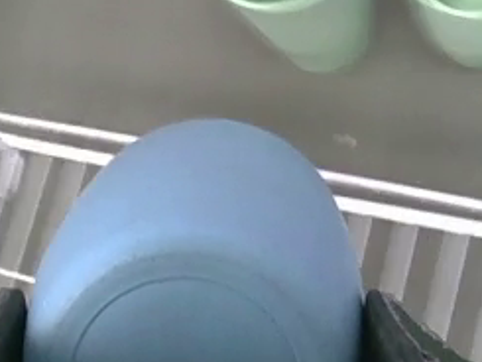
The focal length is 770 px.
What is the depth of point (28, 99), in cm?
56.5
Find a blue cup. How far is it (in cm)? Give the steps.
Location: (193, 329)
Edge pixels: (28, 320), (358, 335)
Size in the image = √((358 - 28)² + (335 - 320)²) = 330 px
Actual size ≈ 5.4 cm
Depth = focal length × actual size / size in the image = 770 × 5.4 / 330 = 12.6 cm
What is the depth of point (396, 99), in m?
0.481
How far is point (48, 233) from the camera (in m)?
0.536
